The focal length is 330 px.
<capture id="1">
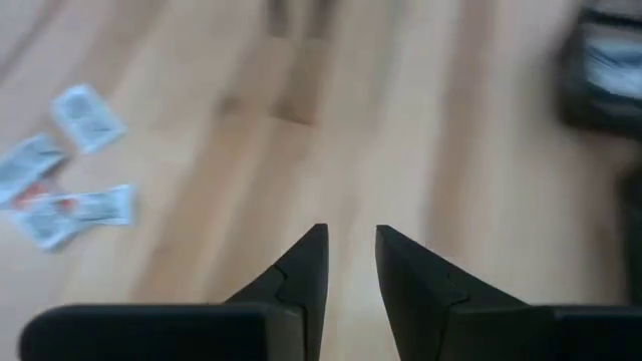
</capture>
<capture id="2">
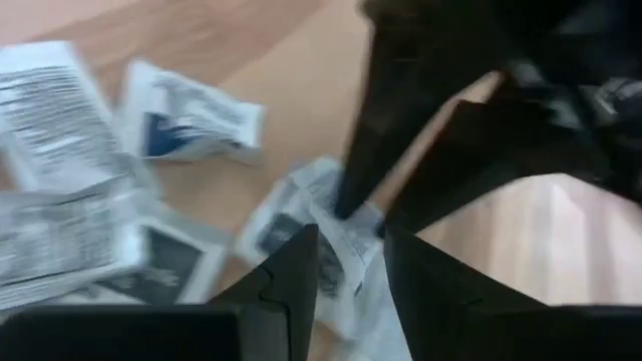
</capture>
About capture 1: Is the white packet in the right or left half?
left
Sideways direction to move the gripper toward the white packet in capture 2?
left
